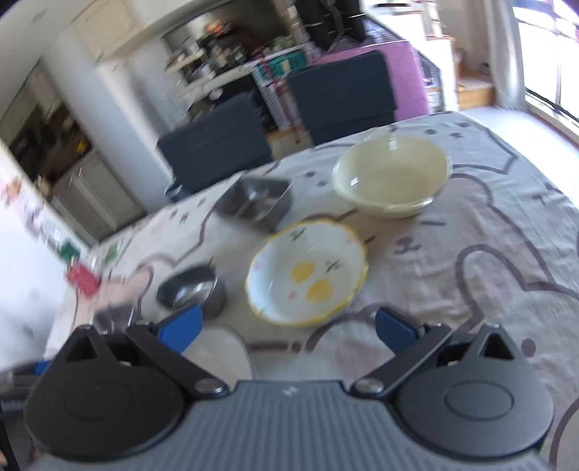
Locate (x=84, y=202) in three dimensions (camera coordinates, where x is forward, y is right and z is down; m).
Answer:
(2.146, -2.093, -0.449)

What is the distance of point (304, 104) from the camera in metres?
0.92

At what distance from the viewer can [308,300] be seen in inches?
13.27

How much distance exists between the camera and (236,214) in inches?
20.23

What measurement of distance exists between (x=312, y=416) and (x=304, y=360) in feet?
0.86

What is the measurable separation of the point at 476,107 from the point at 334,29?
60.13 inches

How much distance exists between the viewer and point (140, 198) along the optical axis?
2244 mm

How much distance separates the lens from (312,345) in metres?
0.30

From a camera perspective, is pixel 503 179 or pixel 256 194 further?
pixel 256 194

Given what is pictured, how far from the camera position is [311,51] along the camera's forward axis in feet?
5.00

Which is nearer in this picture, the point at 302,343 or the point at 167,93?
the point at 302,343

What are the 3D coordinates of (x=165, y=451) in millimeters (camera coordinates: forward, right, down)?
(35, -23, 38)

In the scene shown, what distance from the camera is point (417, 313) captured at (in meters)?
0.28

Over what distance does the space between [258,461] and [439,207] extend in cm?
40.8

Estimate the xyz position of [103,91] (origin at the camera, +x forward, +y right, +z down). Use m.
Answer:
(1.463, -1.451, -1.203)

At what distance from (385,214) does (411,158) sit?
0.449ft

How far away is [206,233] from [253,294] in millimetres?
250

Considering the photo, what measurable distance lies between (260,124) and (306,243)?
0.70 m

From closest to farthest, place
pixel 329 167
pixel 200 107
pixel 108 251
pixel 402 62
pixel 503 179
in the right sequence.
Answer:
pixel 503 179, pixel 329 167, pixel 108 251, pixel 402 62, pixel 200 107

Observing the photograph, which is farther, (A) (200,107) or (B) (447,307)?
(A) (200,107)

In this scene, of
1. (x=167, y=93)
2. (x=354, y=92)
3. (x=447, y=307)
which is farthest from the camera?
(x=167, y=93)

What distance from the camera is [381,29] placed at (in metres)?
1.40

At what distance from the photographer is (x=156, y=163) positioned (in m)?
2.02
